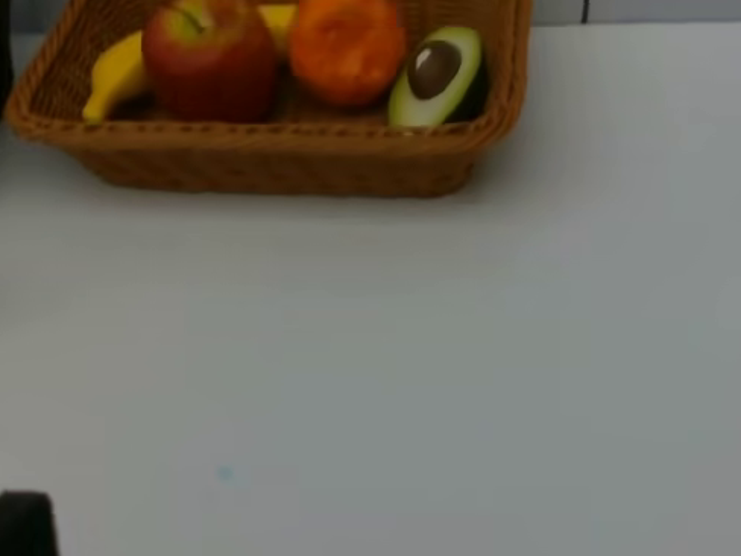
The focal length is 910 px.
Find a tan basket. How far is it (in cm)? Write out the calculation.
Location: (274, 158)
Endpoints: (23, 74), (526, 74)
Apparent size = 526 − 23 = 503 px
True size ≈ 29.4 cm
Depth = focal length × true size / apparent size = 910 × 29.4 / 503 = 53.2 cm
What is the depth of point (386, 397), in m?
0.460
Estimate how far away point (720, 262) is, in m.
0.501
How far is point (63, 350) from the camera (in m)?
0.497
